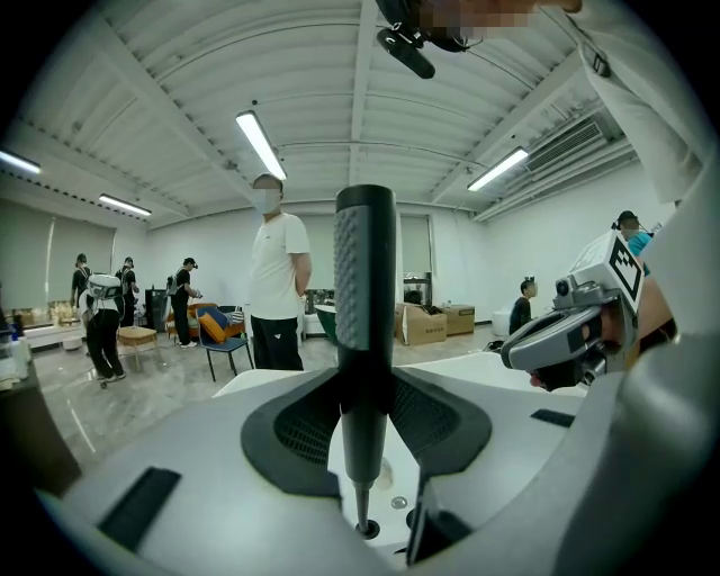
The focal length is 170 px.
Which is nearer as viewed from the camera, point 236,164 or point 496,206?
point 236,164

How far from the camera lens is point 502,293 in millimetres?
3408

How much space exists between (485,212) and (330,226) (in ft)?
11.177

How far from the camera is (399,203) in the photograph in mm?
3403

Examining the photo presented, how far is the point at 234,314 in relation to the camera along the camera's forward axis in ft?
8.358

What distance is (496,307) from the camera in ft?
11.790

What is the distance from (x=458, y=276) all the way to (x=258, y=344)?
12.960ft

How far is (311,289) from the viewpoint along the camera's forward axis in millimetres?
3298

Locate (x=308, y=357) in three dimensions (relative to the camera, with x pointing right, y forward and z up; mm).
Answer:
(-739, 2211, -977)

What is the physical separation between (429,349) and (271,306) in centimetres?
240.5

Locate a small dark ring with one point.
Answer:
[367,527]

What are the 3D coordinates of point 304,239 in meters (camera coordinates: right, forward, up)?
(-0.327, 0.917, 0.273)

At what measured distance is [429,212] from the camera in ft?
11.445

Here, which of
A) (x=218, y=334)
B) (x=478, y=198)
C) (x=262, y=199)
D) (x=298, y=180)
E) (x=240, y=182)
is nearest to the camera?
(x=262, y=199)

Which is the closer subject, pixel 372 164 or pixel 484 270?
pixel 372 164

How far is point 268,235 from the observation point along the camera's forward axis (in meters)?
0.878

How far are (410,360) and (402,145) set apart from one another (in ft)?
9.118

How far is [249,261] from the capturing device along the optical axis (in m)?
2.939
